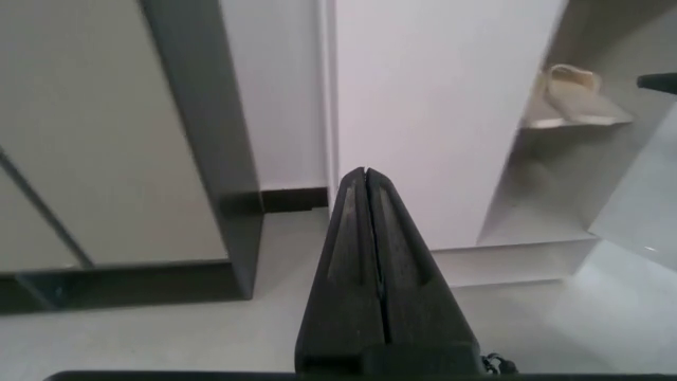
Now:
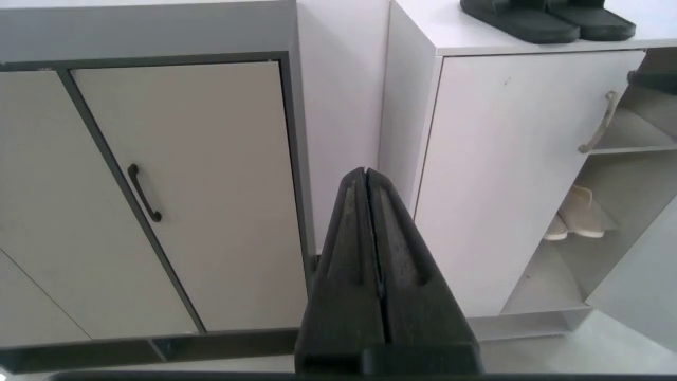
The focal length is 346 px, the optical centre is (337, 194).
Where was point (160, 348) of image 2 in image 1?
[40, 290]
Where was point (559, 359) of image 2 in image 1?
[554, 309]
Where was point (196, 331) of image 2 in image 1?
[78, 264]
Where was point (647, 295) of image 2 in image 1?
[673, 207]
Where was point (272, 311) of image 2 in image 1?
[169, 232]
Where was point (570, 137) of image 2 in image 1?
out of view
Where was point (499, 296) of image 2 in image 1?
[473, 214]
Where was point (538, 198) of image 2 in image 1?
[514, 25]
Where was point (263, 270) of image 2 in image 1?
[137, 159]
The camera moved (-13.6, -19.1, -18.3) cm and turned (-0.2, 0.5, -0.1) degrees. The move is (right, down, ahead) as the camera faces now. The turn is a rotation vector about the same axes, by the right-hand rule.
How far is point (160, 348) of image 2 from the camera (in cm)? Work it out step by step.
In image 1: (40, 290)
Lens distortion: small
Corrected for the turn = (40, 290) rotated by (0.2, -0.5, 0.1) degrees = (35, 289)
Parallax in x = 35 - 160 = -125 px
Pixels from centre = 35 - 337 = -302 px
Depth = (focal length * move right - pixels from centre * move ahead) / parallax = (346 * (-13.6) - (-302) * (-18.3)) / (-125) = (-4705.6 - 5526.6) / (-125) = -10232.2 / (-125) = 81.9 cm
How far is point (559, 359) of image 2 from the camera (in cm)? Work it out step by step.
In image 1: (554, 309)
Lens distortion: small
Corrected for the turn = (554, 309) rotated by (0.2, -0.5, 0.1) degrees = (549, 307)
Parallax in y = 307 - 359 = -52 px
Pixels from centre = 307 - 194 = 113 px
Depth = (focal length * move down - pixels from centre * move ahead) / parallax = (346 * (-19.1) - 113 * (-18.3)) / (-52) = (-6608.6 - (-2067.9)) / (-52) = -4540.7 / (-52) = 87.3 cm
